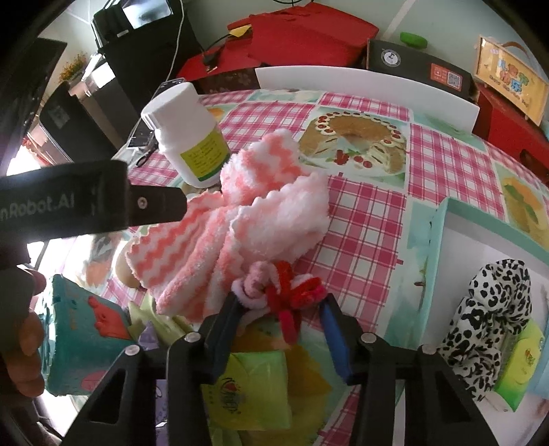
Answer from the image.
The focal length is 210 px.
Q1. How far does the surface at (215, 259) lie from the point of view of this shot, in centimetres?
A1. Somewhere near 12.6 cm.

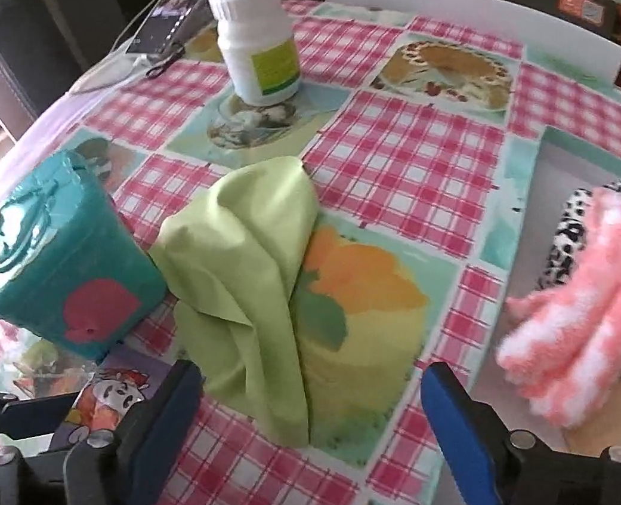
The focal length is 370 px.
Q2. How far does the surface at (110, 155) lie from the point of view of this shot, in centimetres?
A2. Somewhere near 28.3 cm.

